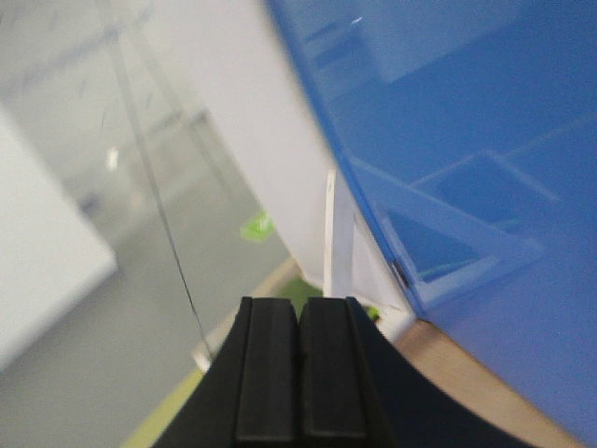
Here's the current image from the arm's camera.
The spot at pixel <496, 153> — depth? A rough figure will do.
24 in
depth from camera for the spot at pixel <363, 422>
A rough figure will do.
3 in
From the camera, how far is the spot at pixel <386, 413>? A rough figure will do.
3 in
